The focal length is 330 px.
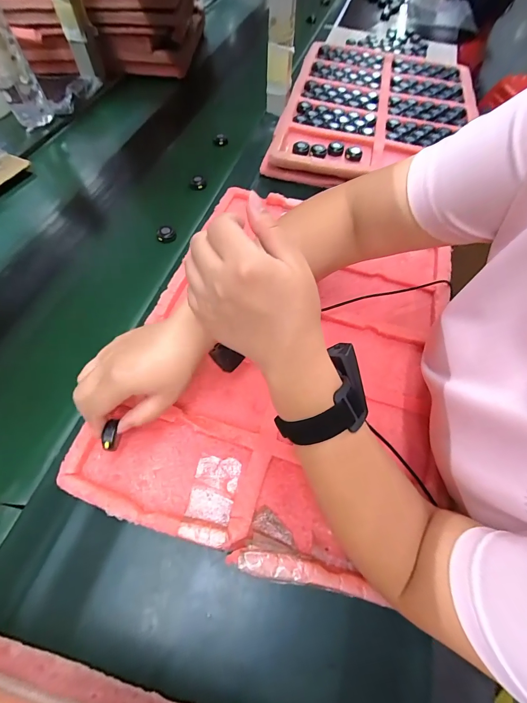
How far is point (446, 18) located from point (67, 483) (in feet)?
6.210

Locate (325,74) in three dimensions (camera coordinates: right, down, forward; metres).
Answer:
(0.140, -0.629, 0.744)

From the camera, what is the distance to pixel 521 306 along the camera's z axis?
25.5cm

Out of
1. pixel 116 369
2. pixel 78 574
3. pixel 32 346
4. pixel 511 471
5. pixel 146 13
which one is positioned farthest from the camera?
pixel 146 13

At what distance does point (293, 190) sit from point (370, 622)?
0.639m

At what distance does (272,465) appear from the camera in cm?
34.9

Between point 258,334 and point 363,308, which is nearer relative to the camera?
point 258,334

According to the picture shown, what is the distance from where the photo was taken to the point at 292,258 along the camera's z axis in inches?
8.95

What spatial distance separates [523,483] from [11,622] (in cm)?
41.9

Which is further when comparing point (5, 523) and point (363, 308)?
point (363, 308)

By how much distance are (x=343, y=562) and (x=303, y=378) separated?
0.196 m

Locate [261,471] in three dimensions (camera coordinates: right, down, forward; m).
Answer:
(-0.002, 0.124, 0.338)

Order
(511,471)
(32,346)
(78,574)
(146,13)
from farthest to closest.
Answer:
(146,13), (32,346), (78,574), (511,471)

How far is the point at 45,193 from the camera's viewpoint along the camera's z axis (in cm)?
65.8

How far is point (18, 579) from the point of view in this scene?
0.303m

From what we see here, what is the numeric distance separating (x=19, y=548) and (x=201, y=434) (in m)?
0.201

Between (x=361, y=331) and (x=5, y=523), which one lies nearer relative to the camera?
(x=5, y=523)

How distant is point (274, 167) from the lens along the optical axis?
0.602 m

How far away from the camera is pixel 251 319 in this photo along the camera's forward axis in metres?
0.223

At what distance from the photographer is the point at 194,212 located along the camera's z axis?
59.1 centimetres

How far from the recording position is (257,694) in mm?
275

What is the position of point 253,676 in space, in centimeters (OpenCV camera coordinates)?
(-0.8, 28.1, 28.3)

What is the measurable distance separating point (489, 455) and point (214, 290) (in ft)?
0.757
